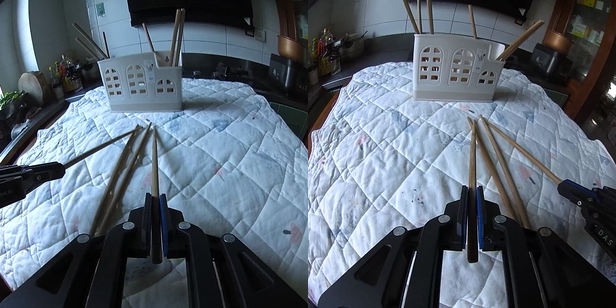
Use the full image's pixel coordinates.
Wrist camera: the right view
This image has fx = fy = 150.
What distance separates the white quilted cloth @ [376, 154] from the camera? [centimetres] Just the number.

19.2

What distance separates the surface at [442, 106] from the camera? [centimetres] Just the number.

29.4

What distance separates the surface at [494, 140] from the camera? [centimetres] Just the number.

24.3

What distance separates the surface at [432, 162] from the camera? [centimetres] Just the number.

19.9

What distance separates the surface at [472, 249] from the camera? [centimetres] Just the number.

8.3

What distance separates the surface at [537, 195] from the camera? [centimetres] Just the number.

18.8

